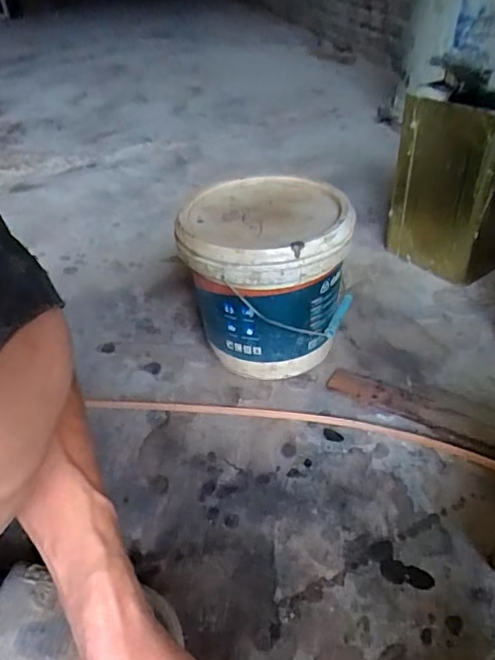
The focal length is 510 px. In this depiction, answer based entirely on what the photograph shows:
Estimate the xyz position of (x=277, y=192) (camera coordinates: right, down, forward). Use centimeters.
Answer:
(3.8, -17.4, 65.0)

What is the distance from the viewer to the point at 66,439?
1.076ft

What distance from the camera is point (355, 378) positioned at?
64.8 centimetres

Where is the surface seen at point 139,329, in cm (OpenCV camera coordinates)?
(-16.3, -0.1, 76.8)

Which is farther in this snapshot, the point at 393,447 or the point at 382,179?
the point at 382,179

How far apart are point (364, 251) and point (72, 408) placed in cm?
65.1

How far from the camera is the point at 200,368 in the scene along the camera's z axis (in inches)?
27.20

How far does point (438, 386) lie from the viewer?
0.631m

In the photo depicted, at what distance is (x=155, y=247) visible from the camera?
942mm

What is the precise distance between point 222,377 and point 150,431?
0.119 meters

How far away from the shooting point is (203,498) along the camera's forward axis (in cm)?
54.1

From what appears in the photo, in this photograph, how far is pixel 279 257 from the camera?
0.529 metres

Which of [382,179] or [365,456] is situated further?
[382,179]

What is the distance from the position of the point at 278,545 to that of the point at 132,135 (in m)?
1.200

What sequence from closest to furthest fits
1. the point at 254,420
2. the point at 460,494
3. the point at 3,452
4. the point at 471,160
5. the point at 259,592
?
the point at 3,452 < the point at 259,592 < the point at 460,494 < the point at 254,420 < the point at 471,160

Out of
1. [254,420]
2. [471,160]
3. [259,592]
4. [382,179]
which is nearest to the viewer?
[259,592]

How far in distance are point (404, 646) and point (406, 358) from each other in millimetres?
346

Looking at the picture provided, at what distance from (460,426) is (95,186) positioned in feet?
3.268

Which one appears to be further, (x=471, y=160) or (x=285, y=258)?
(x=471, y=160)

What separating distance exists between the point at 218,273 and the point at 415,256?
0.408 m

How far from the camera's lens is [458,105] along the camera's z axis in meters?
0.644

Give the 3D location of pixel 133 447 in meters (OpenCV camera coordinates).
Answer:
(-0.133, 0.136, 0.596)

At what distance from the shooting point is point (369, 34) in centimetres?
179.4
